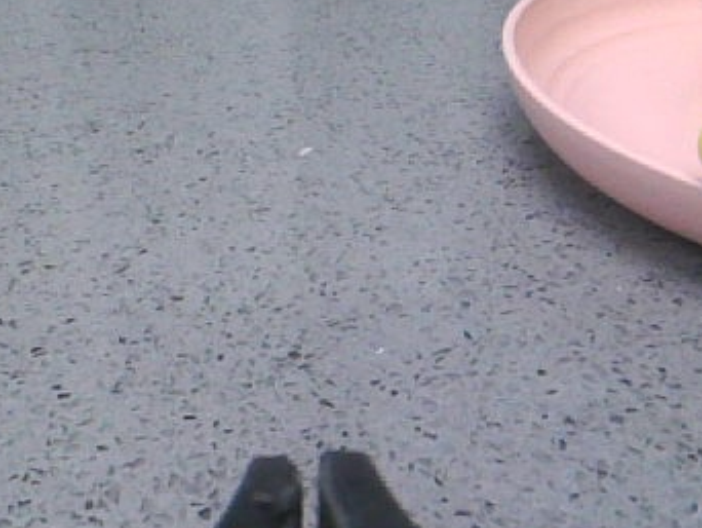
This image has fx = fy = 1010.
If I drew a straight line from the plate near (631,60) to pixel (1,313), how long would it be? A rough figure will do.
9 inches.

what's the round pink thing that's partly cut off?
a shallow bowl or plate

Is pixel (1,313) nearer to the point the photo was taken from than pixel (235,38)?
Yes.

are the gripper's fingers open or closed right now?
they look almost closed, with just a narrow gap between the tips.

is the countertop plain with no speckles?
no, the grey surface is covered in dark speckles.

